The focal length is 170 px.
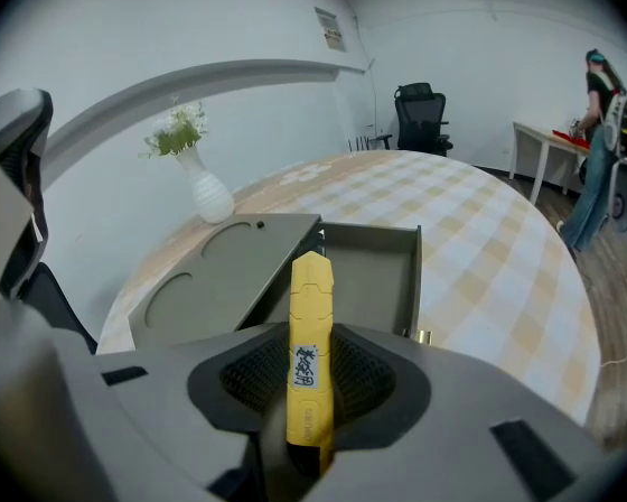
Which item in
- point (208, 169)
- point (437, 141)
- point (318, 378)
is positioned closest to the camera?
point (318, 378)

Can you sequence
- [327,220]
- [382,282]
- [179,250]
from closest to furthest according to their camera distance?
[382,282]
[327,220]
[179,250]

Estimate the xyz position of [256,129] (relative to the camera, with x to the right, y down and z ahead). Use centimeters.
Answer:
(-43.3, -92.1, 107.1)

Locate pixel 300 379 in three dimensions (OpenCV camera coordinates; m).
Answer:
(-0.008, 0.078, 0.089)

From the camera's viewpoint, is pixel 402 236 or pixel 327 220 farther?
pixel 327 220

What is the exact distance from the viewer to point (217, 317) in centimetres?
12.2

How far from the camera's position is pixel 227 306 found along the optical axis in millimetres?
129

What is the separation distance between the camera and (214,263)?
0.182 meters

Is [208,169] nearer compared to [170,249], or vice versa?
[170,249]

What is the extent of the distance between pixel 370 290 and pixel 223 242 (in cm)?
19.5

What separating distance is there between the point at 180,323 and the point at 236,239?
12.1 cm

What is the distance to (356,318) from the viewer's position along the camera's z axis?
139 millimetres

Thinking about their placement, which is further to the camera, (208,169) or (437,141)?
(437,141)

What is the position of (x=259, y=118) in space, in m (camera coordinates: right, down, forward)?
(-0.419, -1.014, 1.048)

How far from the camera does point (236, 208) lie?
0.456 metres

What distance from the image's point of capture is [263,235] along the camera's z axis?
0.645 ft

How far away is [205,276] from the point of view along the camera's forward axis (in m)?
0.169

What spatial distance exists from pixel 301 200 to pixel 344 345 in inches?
13.11

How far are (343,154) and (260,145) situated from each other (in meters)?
0.858

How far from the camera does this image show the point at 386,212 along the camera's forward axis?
246 millimetres

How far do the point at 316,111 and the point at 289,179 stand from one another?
4.894 ft

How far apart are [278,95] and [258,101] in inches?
8.79

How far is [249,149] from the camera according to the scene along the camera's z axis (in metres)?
1.083
